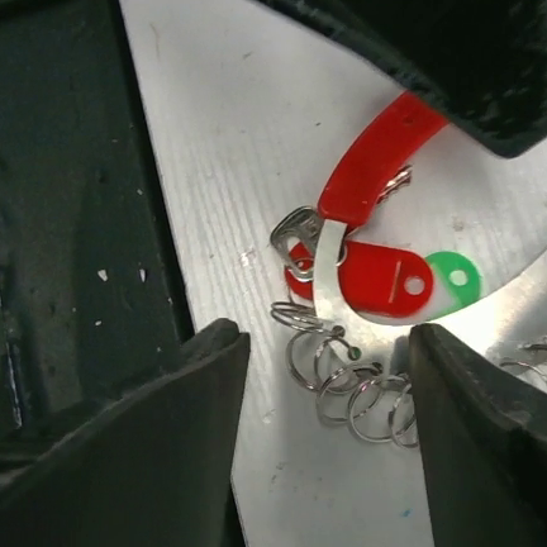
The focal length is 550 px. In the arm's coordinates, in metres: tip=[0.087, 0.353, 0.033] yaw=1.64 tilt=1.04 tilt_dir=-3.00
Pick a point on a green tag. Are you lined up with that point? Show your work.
Green tag: pixel (455, 270)
Going straight down, the gripper lands at: (339, 337)
Error right in the image ≈ 0.038 m
Error up in the image ≈ 0.021 m
Image right, in the arm's axes = (cos(yaw), sin(yaw)) = (cos(1.64), sin(1.64)) = (-0.069, 0.998)
Image up, in the arm's axes = (-sin(yaw), cos(yaw)) = (-0.998, -0.069)
Move = error right × image right + error up × image up = 0.038 × (-0.069, 0.998) + 0.021 × (-0.998, -0.069) = (-0.024, 0.036) m
New position = tip + move = (0.087, 0.353) + (-0.024, 0.036) = (0.063, 0.389) m
Distance to move = √((-0.024)² + 0.036²) = 0.043 m
Lined up (within 0.02 m)? 0.043 ≥ 0.02, so no
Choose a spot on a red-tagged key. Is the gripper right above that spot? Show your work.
Red-tagged key: pixel (384, 274)
Going straight down, the gripper lands at: (339, 337)
Error right in the image ≈ 0.014 m
Error up in the image ≈ 0.020 m
Image right, in the arm's axes = (cos(yaw), sin(yaw)) = (cos(1.64), sin(1.64)) = (-0.069, 0.998)
Image up, in the arm's axes = (-sin(yaw), cos(yaw)) = (-0.998, -0.069)
Move = error right × image right + error up × image up = 0.014 × (-0.069, 0.998) + 0.020 × (-0.998, -0.069) = (-0.021, 0.013) m
New position = tip + move = (0.087, 0.353) + (-0.021, 0.013) = (0.066, 0.366) m
Distance to move = √((-0.021)² + 0.013²) = 0.025 m
Lined up (within 0.02 m)? 0.025 ≥ 0.02, so no
